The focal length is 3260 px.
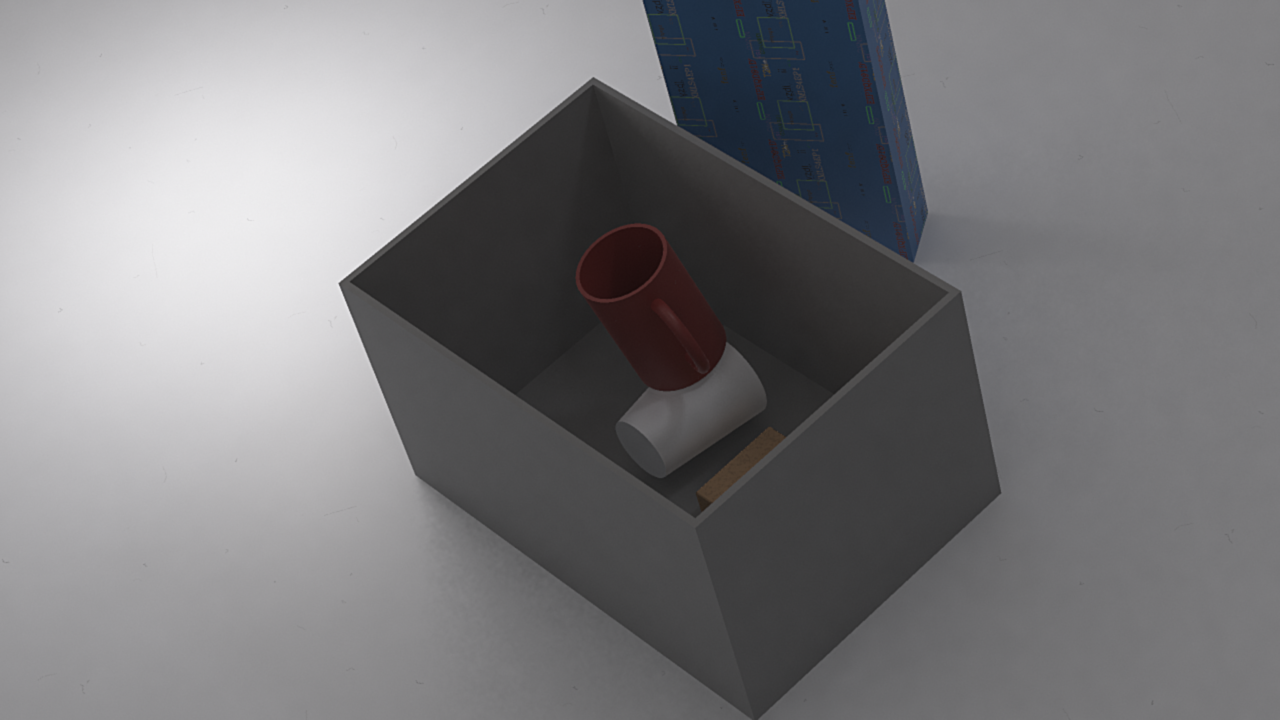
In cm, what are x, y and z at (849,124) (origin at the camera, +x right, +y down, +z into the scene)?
(15.9, -17.9, 247.3)

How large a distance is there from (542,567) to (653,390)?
157 millimetres

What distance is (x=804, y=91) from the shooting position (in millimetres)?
2459

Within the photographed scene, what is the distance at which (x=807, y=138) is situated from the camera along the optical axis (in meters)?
2.50

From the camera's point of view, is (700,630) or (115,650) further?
(115,650)

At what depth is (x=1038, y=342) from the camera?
98.08 inches

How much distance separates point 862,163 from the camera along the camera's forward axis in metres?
2.50

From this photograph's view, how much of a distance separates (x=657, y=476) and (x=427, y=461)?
0.18 m

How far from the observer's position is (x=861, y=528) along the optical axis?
7.513 feet

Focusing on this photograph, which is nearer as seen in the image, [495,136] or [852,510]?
[852,510]

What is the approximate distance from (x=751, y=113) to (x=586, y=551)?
1.243ft

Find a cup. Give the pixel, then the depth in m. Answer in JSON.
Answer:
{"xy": [691, 415], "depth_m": 2.425}

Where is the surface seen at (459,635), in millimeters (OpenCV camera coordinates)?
(-134, 204, 2417)

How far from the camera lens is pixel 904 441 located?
2.28 metres

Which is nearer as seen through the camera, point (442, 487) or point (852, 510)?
point (852, 510)

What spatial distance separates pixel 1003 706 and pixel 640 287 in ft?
1.30

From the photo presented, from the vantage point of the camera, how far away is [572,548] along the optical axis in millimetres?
2364

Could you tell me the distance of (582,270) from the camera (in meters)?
2.39
